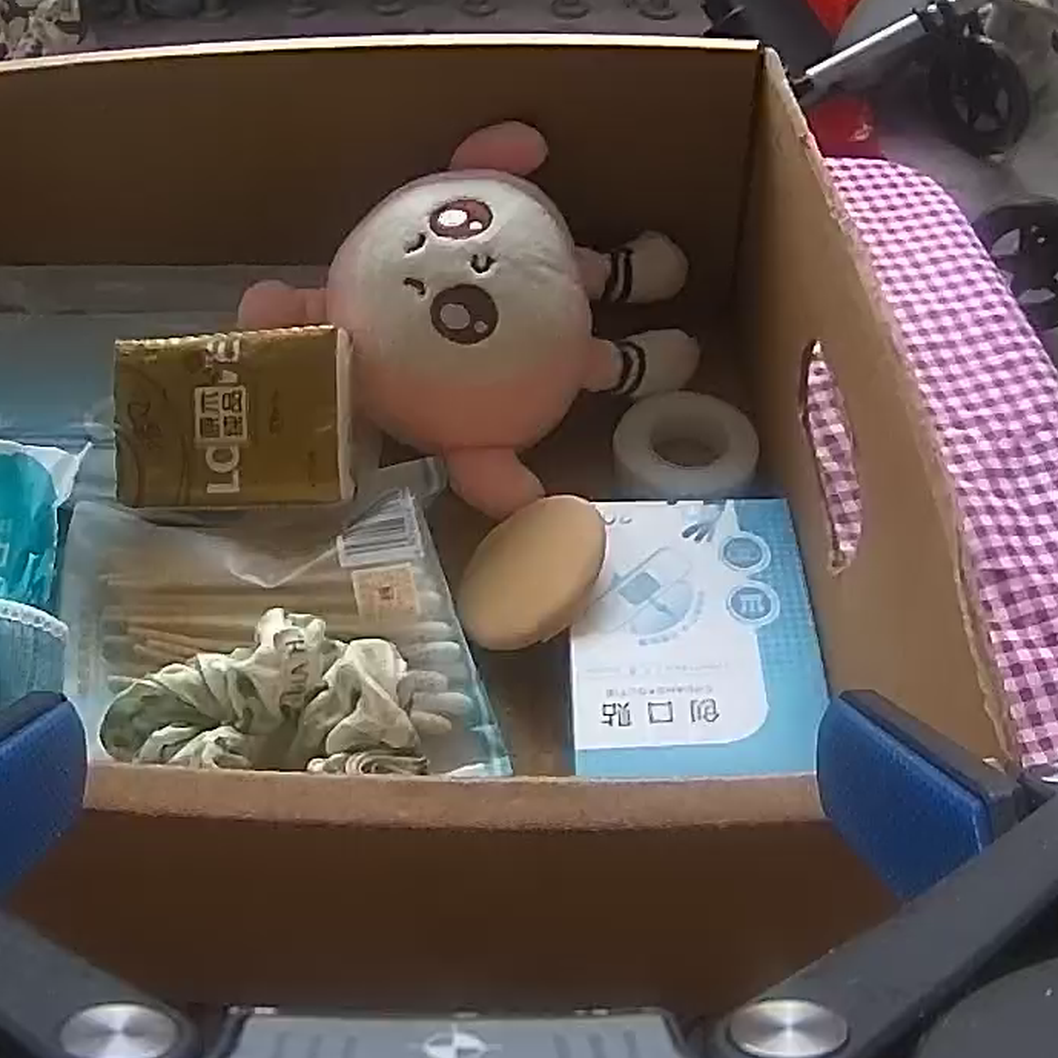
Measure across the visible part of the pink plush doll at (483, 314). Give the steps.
True size ≈ 8.9 cm
Edge pixels: (388, 432), (562, 219)
Size in the image = √((562 − 388)² + (432 − 219)²) = 275 px
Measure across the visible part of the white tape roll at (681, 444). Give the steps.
True size ≈ 4.9 cm
Edge pixels: (615, 449), (757, 440)
Size in the image = √((757 − 615)² + (449 − 440)²) = 142 px
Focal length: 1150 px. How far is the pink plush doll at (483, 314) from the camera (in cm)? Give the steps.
Depth = focal length × true size / size in the image = 1150 × 8.9 / 275 = 37.2 cm
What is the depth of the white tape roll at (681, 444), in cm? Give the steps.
Depth = focal length × true size / size in the image = 1150 × 4.9 / 142 = 39.7 cm
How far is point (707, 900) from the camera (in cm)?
19.7
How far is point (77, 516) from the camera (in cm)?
35.7
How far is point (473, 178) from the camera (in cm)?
37.8
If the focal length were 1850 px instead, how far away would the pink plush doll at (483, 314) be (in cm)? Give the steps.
Depth = focal length × true size / size in the image = 1850 × 8.9 / 275 = 59.9 cm
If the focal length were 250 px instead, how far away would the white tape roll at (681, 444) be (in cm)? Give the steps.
Depth = focal length × true size / size in the image = 250 × 4.9 / 142 = 8.6 cm
